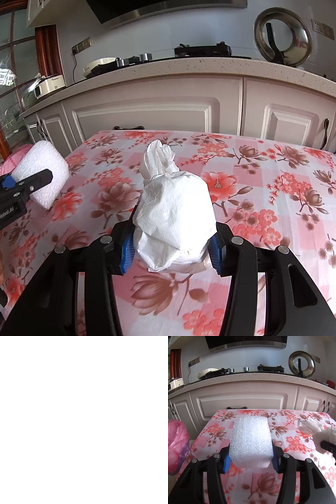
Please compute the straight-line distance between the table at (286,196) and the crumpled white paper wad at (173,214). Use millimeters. 232
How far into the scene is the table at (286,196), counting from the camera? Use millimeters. 210
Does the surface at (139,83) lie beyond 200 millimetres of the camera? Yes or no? Yes
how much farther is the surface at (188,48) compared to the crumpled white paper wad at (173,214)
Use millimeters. 389
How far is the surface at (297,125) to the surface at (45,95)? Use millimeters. 1544
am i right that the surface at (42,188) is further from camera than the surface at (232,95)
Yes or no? No
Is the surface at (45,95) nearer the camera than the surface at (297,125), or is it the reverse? surface at (297,125)
